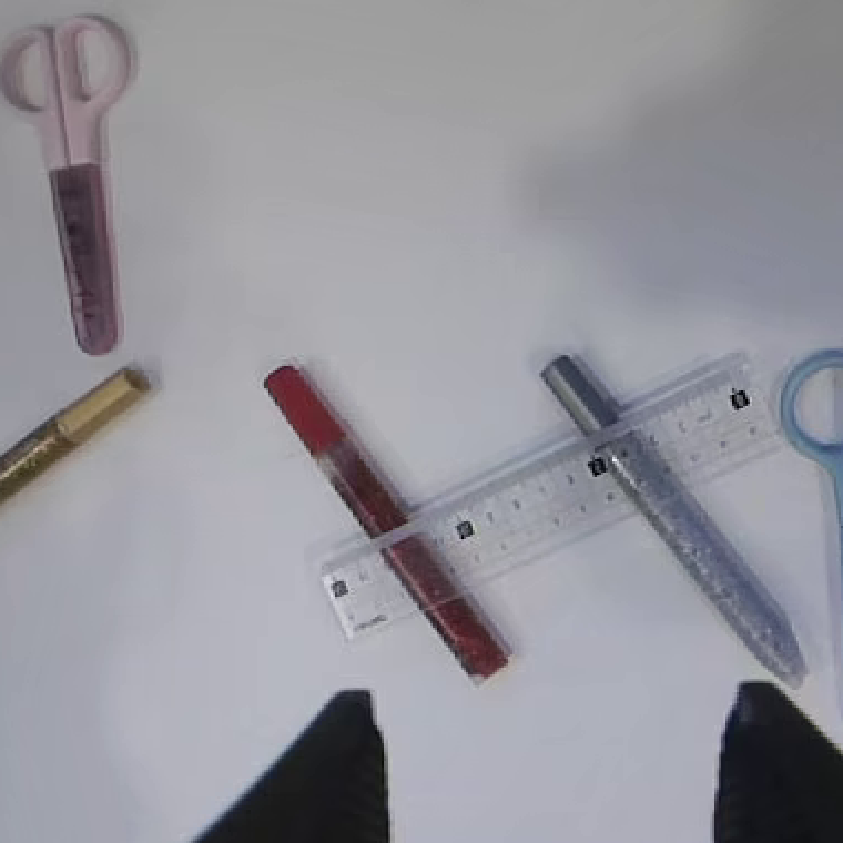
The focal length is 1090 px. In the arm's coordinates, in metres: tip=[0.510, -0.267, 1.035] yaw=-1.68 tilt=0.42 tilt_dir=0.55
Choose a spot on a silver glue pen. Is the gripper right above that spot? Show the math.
Silver glue pen: pixel (675, 520)
Spot straight below the gripper: (726, 491)
Error right in the picture: about -0.015 m
Error up in the picture: about -0.009 m
Picture right, in the arm's axes = (cos(yaw), sin(yaw)) = (cos(-1.68), sin(-1.68)) = (-0.109, -0.994)
Picture up, in the arm's axes = (-sin(yaw), cos(yaw)) = (0.994, -0.109)
Move = error right * picture right + error up * picture up = -0.015 * (-0.109, -0.994) + (-0.009) * (0.994, -0.109) = (-0.007, 0.016) m
Target = tip + move = (0.510, -0.267) + (-0.007, 0.016) = (0.503, -0.251) m
Distance to move = sqrt((-0.007)^2 + 0.016^2) = 0.017 m
Lined up (within 0.02 m)? 0.017 < 0.02, so yes
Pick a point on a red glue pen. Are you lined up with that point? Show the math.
Red glue pen: pixel (387, 520)
Spot straight below the gripper: (726, 491)
Error right in the picture: about -0.115 m
Error up in the picture: about -0.012 m
Picture right, in the arm's axes = (cos(yaw), sin(yaw)) = (cos(-1.68), sin(-1.68)) = (-0.109, -0.994)
Picture up, in the arm's axes = (-sin(yaw), cos(yaw)) = (0.994, -0.109)
Move = error right * picture right + error up * picture up = -0.115 * (-0.109, -0.994) + (-0.012) * (0.994, -0.109) = (0.001, 0.116) m
Target = tip + move = (0.510, -0.267) + (0.001, 0.116) = (0.511, -0.151) m
Distance to move = sqrt(0.001^2 + 0.116^2) = 0.116 m
Lined up (within 0.02 m)? 0.116 >= 0.02, so no
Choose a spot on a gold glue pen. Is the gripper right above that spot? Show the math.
Gold glue pen: pixel (9, 469)
Spot straight below the gripper: (726, 491)
Error right in the picture: about -0.267 m
Error up in the picture: about 0.003 m
Picture right, in the arm's axes = (cos(yaw), sin(yaw)) = (cos(-1.68), sin(-1.68)) = (-0.109, -0.994)
Picture up, in the arm's axes = (-sin(yaw), cos(yaw)) = (0.994, -0.109)
Move = error right * picture right + error up * picture up = -0.267 * (-0.109, -0.994) + 0.003 * (0.994, -0.109) = (0.032, 0.265) m
Target = tip + move = (0.510, -0.267) + (0.032, 0.265) = (0.542, -0.002) m
Distance to move = sqrt(0.032^2 + 0.265^2) = 0.267 m
Lined up (within 0.02 m)? 0.267 >= 0.02, so no
